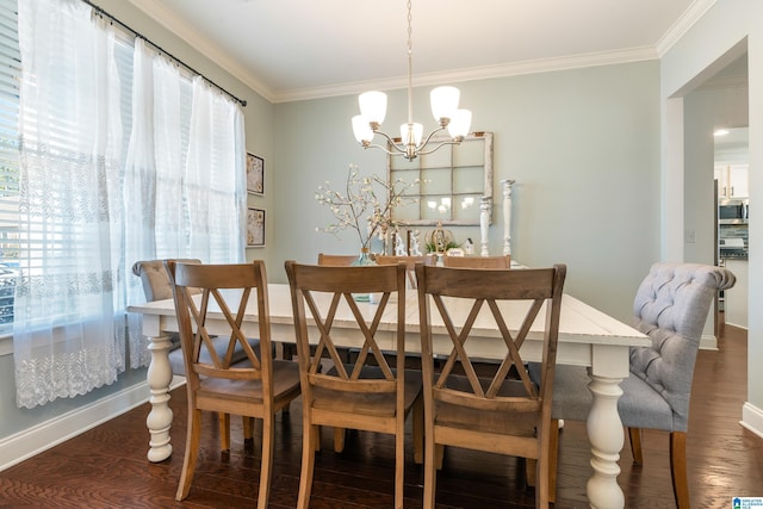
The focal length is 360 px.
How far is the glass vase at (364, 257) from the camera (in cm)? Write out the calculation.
Endpoints: (352, 264), (376, 264)
Actual size ≈ 12.2 cm
Size in the image = 376 - 352 = 24 px
Depth = focal length × actual size / size in the image = 360 × 12.2 / 24 = 183.0 cm
